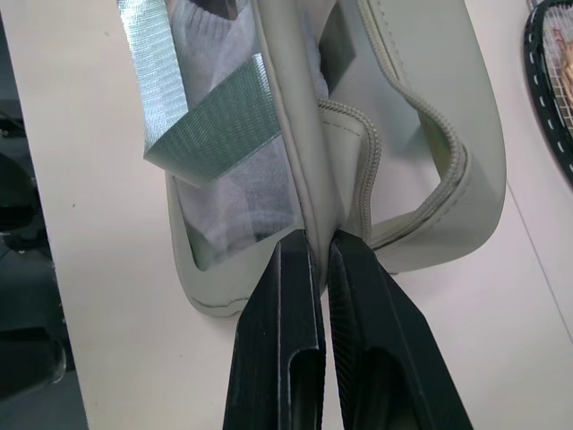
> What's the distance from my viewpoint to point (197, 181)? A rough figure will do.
It's roughly 0.13 metres from the lens.
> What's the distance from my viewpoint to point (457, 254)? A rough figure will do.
It's roughly 0.11 metres from the lens.
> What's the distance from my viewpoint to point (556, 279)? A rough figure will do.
It's roughly 0.33 metres from the lens.
